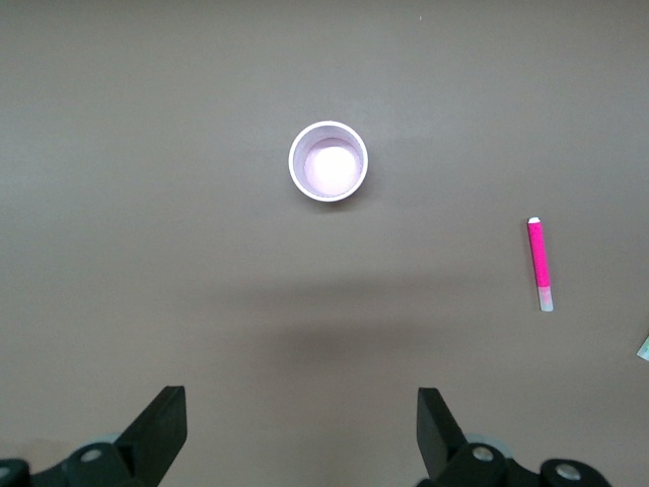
How much lateral travel brings the tool tip in line with the pink cup at <327, 161> (mm)? Leave out the unit. Use signs: + is right.
9
Moving forward 810 mm along where it's aimed, does the hand stay short of the pink cup at <327, 161>? Answer yes or no.
No
From what the wrist cam shows, up or down to be dead-on the pink cup at <327, 161>?
up
